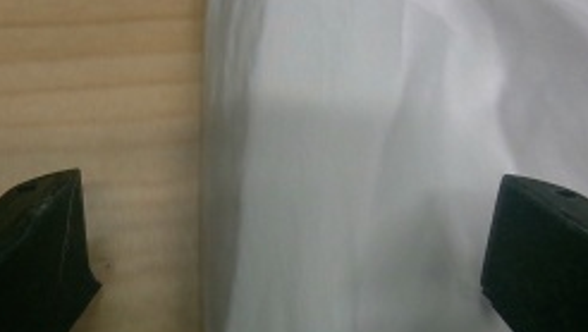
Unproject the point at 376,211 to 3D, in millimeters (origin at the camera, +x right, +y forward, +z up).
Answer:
(16, 103, -9)

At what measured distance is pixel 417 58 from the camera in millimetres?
128

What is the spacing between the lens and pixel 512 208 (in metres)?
0.091

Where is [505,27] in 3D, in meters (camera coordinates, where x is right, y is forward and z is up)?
(0.054, 0.140, 0.035)

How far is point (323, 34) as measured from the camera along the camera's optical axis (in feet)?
0.410

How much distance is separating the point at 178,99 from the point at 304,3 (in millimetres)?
39

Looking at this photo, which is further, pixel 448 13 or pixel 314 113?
pixel 448 13

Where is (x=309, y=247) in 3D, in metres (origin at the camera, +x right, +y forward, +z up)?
(0.003, 0.097, -0.015)

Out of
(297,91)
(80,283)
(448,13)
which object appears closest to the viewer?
(80,283)

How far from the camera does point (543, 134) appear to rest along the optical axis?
120 millimetres

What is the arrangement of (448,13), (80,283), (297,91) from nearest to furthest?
(80,283), (297,91), (448,13)

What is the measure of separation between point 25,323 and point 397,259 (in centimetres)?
6.5

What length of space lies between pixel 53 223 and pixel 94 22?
7.2 cm

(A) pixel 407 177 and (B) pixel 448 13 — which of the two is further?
(B) pixel 448 13

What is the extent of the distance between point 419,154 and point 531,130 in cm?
2.8

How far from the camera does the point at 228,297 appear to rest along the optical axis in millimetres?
92

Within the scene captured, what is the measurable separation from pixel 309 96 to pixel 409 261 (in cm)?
4.0

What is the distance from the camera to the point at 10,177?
108 millimetres

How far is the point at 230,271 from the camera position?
0.305 ft

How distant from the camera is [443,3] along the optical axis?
0.142 metres

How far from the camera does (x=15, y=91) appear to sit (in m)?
0.118
